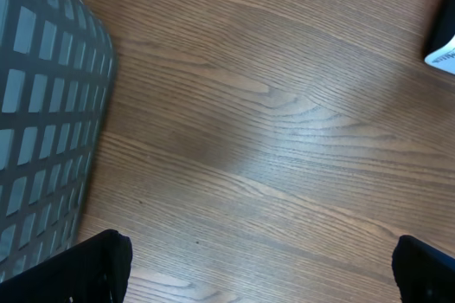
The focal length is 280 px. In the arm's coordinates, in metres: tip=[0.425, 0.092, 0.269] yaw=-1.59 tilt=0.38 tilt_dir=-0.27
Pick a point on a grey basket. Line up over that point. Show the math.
Grey basket: at (48, 55)
Spot straight below the gripper: (237, 154)
Gap right in the picture ≈ -0.131 m
Gap up in the picture ≈ 0.086 m
Picture right, in the arm's axes = (cos(yaw), sin(yaw)) = (cos(-1.59), sin(-1.59)) = (-0.019, -1.000)
Picture up, in the arm's axes = (-sin(yaw), cos(yaw)) = (1.000, -0.019)
Move = gap right × picture right + gap up × picture up = -0.131 × (-0.019, -1.000) + 0.086 × (1.000, -0.019) = (0.088, 0.129) m
New position = tip + move = (0.425, 0.092) + (0.088, 0.129) = (0.513, 0.221) m
Distance to move = √(0.088² + 0.129²) = 0.156 m
Lined up before moving (within 0.02 m)? 0.156 ≥ 0.02, so no
